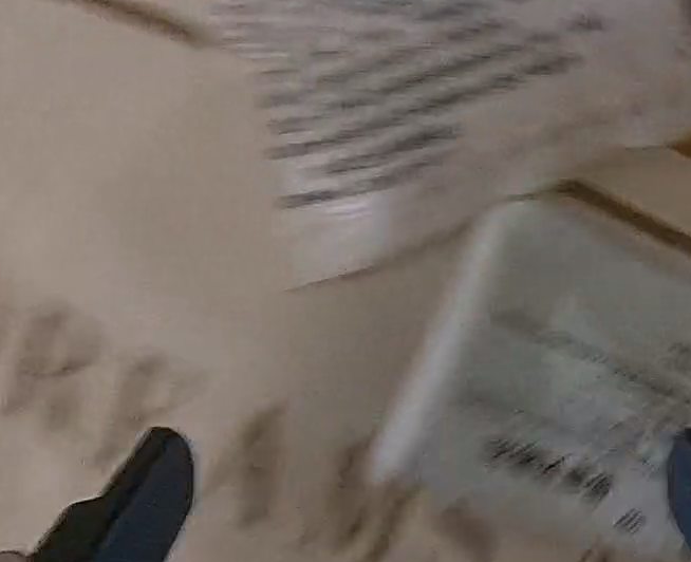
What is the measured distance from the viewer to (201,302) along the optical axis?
0.139 meters

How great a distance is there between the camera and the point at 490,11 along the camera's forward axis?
0.468ft

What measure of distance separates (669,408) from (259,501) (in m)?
0.105

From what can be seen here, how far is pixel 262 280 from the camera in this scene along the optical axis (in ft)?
0.461

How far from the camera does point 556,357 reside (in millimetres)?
145

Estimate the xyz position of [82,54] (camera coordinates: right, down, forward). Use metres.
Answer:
(-0.065, -0.054, 0.139)

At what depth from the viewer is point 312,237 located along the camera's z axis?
14.2cm

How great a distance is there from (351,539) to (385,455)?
22 millimetres

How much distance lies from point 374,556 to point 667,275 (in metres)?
0.101

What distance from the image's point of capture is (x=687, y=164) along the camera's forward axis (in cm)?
14.9

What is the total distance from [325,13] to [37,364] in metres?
0.107

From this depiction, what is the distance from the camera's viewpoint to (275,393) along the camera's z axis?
0.458 feet

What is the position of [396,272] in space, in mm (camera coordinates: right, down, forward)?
(11, -2, 143)

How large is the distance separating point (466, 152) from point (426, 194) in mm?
14

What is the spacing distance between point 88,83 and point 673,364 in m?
0.162

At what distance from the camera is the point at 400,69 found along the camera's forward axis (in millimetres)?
141

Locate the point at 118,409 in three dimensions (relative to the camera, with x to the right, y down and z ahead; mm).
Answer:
(-52, 29, 137)

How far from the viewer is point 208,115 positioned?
141mm
